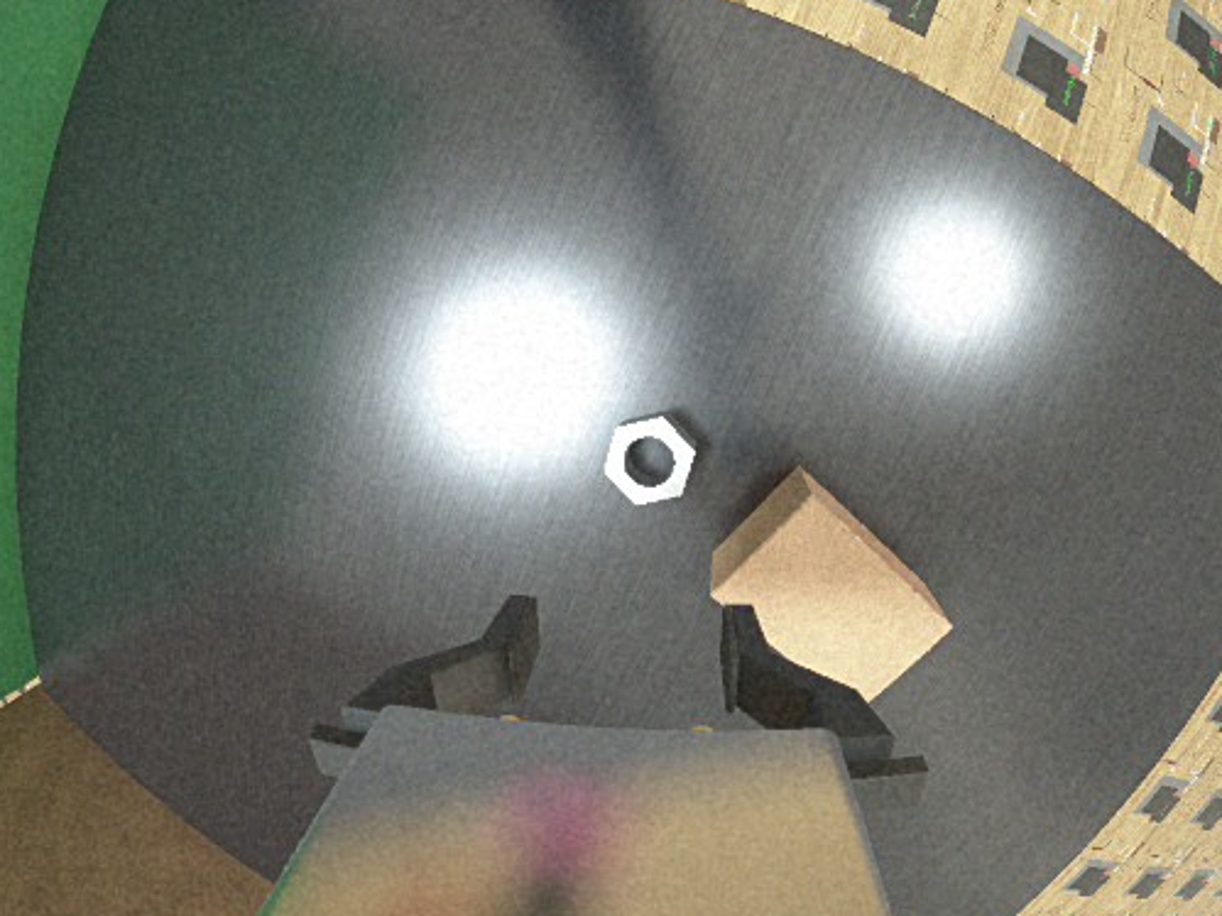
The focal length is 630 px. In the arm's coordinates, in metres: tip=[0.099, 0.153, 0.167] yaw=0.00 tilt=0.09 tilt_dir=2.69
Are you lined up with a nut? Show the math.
Nut: at (640, 481)
Spot straight below the gripper: (664, 512)
Offset right in the picture ≈ -0.009 m
Offset up in the picture ≈ 0.016 m
Picture right, in the arm's axes = (cos(yaw), sin(yaw)) = (cos(0.00), sin(0.00)) = (1.000, 0.000)
Picture up, in the arm's axes = (-sin(yaw), cos(yaw)) = (0.000, 1.000)
Move = offset right × picture right + offset up × picture up = -0.009 × (1.000, 0.000) + 0.016 × (0.000, 1.000) = (-0.009, 0.016) m
Target = tip + move = (0.099, 0.153) + (-0.009, 0.016) = (0.090, 0.169) m
Distance to move = √((-0.009)² + 0.016²) = 0.018 m
Lined up (within 0.02 m)? 0.018 < 0.02, so yes
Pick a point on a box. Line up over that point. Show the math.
Box: at (826, 589)
Spot straight below the gripper: (664, 512)
Offset right in the picture ≈ 0.065 m
Offset up in the picture ≈ -0.013 m
Picture right, in the arm's axes = (cos(yaw), sin(yaw)) = (cos(0.00), sin(0.00)) = (1.000, 0.000)
Picture up, in the arm's axes = (-sin(yaw), cos(yaw)) = (0.000, 1.000)
Move = offset right × picture right + offset up × picture up = 0.065 × (1.000, 0.000) + (-0.013) × (0.000, 1.000) = (0.065, -0.013) m
Target = tip + move = (0.099, 0.153) + (0.065, -0.013) = (0.164, 0.140) m
Distance to move = √(0.065² + (-0.013)²) = 0.066 m
Lined up already (within 0.02 m)? 0.066 ≥ 0.02, so no
